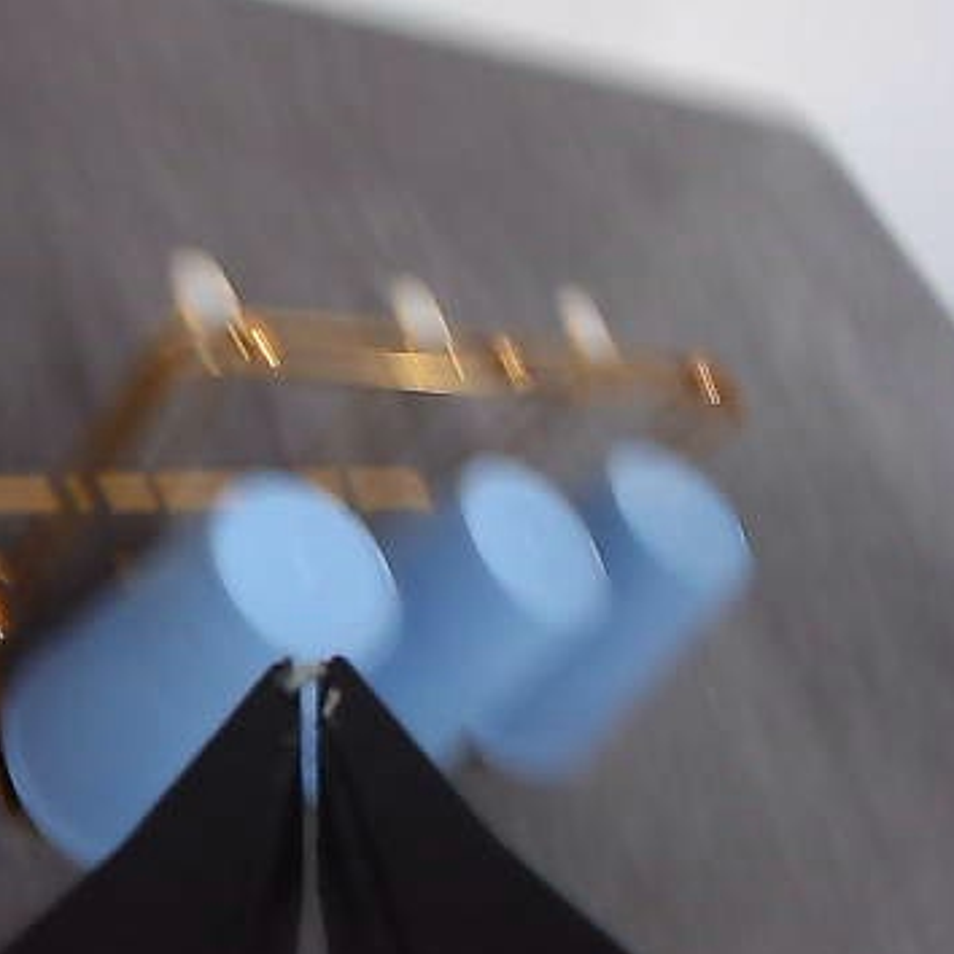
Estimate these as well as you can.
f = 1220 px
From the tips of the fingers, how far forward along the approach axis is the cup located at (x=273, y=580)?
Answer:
170 mm forward.
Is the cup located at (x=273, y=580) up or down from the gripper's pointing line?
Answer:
Down.
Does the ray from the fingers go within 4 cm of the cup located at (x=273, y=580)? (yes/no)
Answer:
No.
